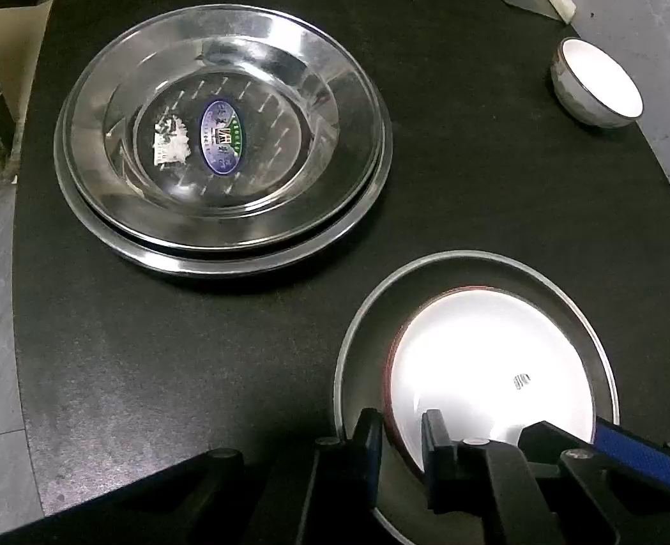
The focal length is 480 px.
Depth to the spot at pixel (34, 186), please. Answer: Maybe 210 mm.
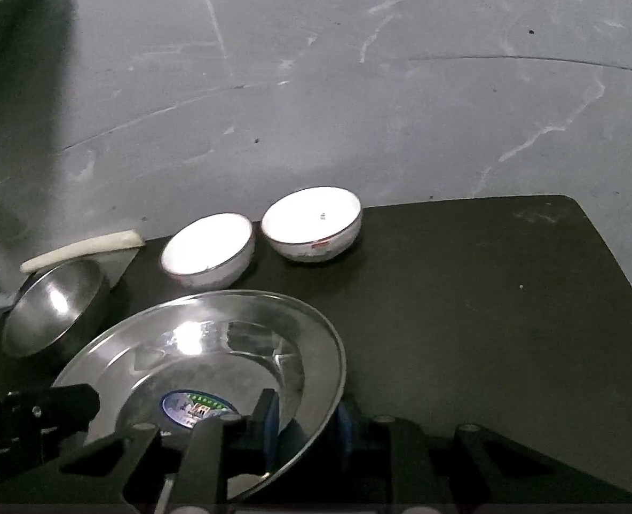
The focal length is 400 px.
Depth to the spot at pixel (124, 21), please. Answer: Maybe 274 mm.
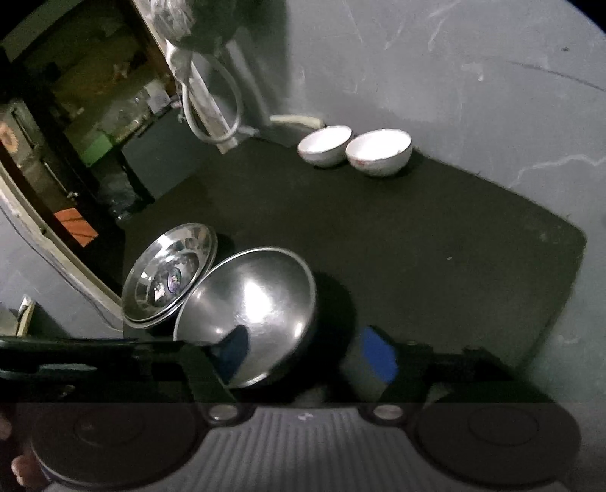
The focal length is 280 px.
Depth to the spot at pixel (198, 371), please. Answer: Maybe 75 mm.
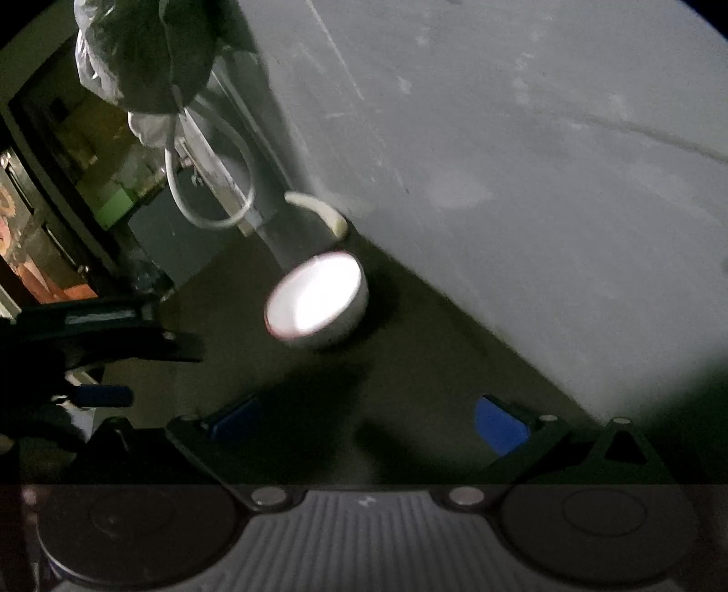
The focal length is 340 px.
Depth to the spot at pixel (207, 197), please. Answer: Maybe 948 mm.
